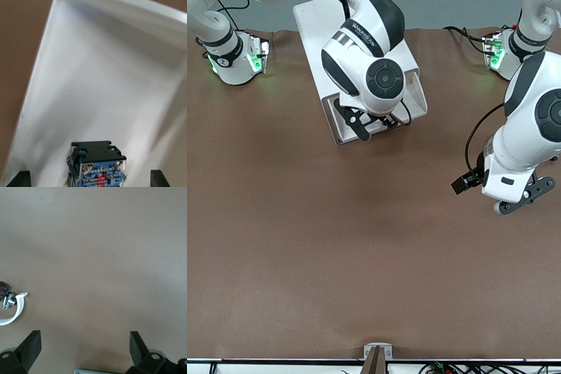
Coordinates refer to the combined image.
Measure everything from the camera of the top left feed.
Input: The gripper needs to line up with the button at (96,177); what side-to-side move does that take?
Output: 6 millimetres right.
